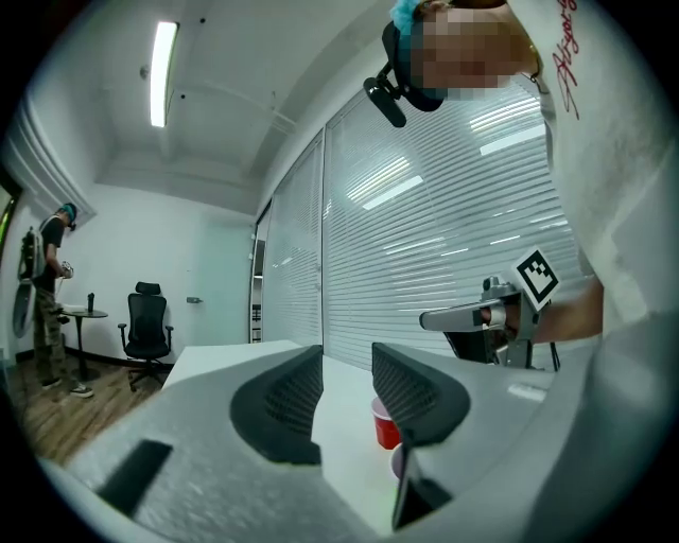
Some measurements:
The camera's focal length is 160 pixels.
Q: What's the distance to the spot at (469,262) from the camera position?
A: 0.367m
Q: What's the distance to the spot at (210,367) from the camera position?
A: 0.467m
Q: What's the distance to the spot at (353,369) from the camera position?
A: 0.562m
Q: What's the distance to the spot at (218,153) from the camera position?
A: 2.081m
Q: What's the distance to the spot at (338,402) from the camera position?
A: 0.355m
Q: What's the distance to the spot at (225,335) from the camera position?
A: 1.961m
